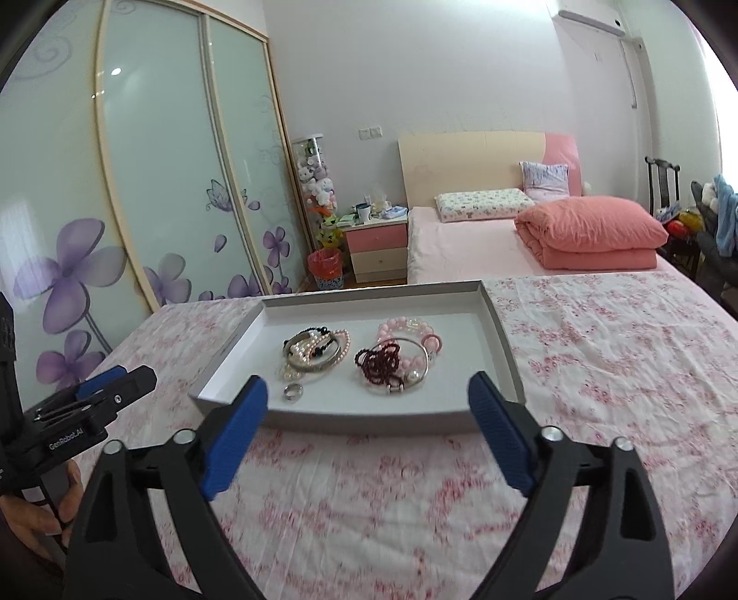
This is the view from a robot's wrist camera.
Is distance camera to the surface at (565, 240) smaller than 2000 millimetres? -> Yes
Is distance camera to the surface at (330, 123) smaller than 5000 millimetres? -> Yes
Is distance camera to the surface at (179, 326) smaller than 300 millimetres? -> No
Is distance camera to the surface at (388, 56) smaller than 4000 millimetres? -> Yes
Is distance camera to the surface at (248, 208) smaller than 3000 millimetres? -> Yes
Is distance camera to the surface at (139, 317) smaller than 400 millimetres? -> No
